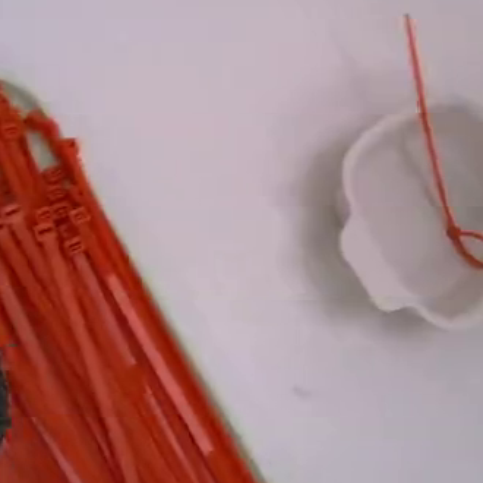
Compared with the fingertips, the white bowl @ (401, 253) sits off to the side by 8.6 cm right.
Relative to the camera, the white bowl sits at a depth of 41.2 cm.
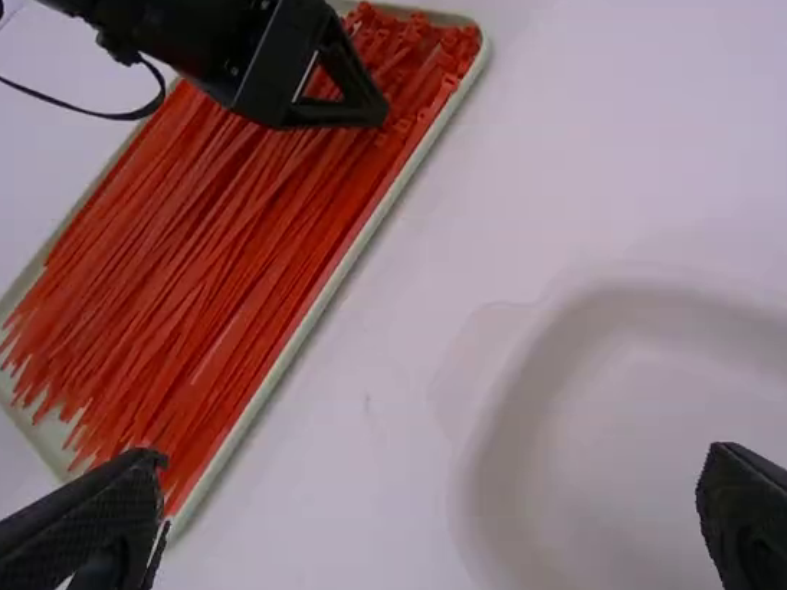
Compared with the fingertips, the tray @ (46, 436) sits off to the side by 24.8 cm left.
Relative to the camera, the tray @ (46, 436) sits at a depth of 35.8 cm.
